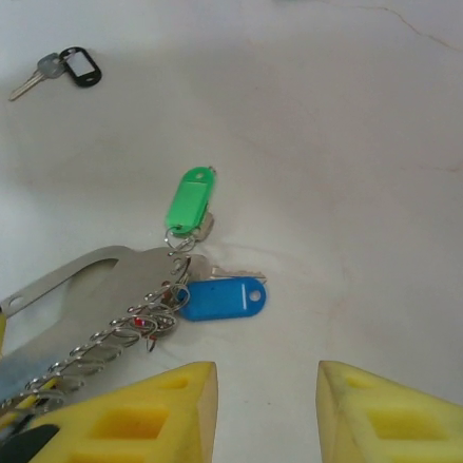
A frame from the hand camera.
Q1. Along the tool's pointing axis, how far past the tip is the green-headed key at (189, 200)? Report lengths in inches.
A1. around 6.6 in

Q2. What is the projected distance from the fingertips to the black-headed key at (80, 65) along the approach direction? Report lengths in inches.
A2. around 10.8 in

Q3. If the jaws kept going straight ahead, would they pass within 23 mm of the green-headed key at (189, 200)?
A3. no

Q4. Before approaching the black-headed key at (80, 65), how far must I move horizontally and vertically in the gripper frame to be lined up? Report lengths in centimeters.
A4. left by 14.5 cm / up by 4.5 cm

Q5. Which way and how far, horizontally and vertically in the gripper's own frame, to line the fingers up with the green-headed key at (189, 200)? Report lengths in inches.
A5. left by 1.9 in / down by 0.9 in

